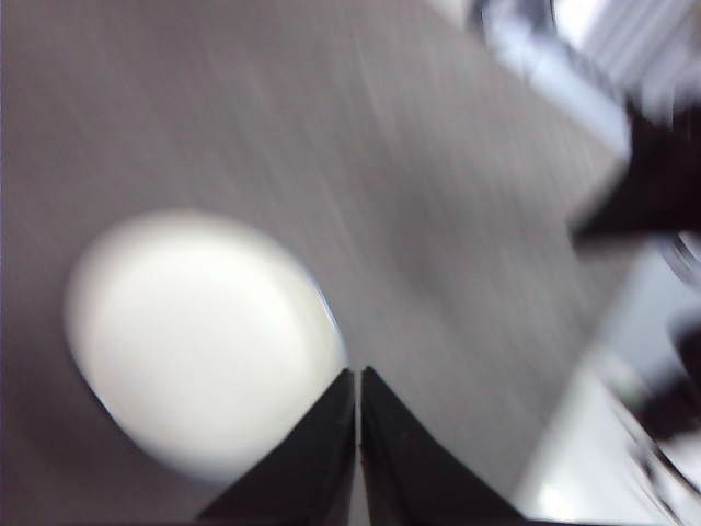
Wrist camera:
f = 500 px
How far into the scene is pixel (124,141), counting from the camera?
52.6 cm

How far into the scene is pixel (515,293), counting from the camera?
59.1 cm

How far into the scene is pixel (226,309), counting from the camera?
43.2 cm

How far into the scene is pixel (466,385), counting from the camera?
48.7 cm

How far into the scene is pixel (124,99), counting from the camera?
55.9 cm

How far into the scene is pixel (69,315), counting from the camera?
39.5 cm

